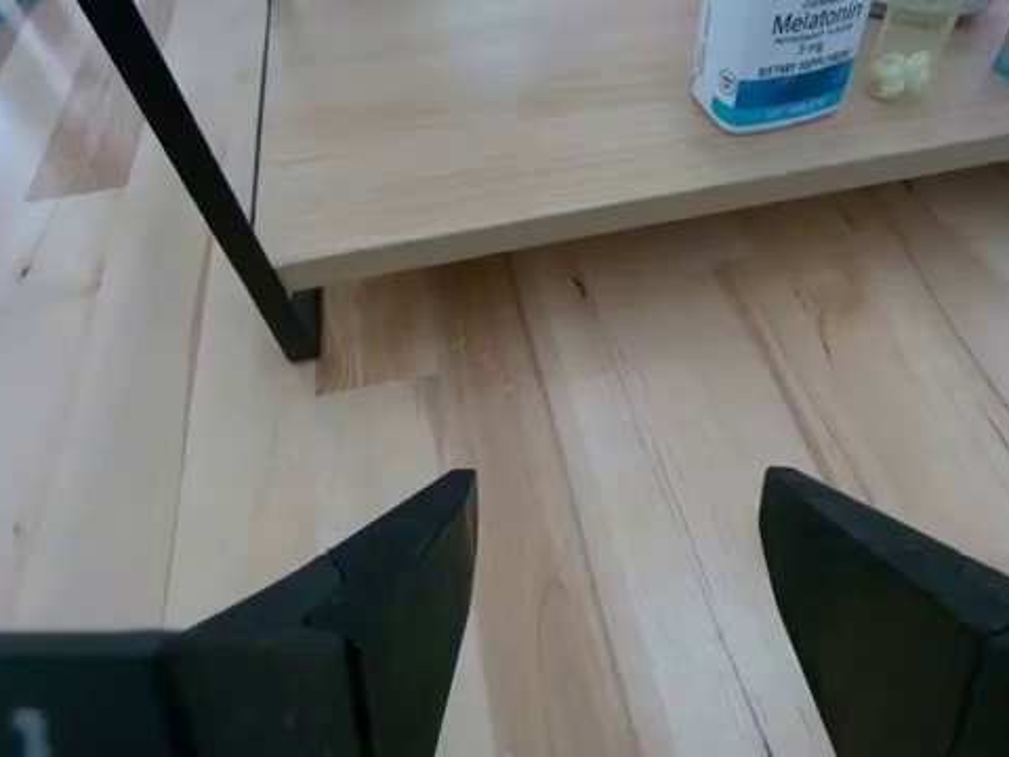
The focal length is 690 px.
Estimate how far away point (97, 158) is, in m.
0.33
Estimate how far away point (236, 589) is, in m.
0.20
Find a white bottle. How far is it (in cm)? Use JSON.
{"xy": [778, 59], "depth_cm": 22.0}
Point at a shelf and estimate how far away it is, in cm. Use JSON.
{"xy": [572, 146], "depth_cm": 24.8}
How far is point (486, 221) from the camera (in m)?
0.23
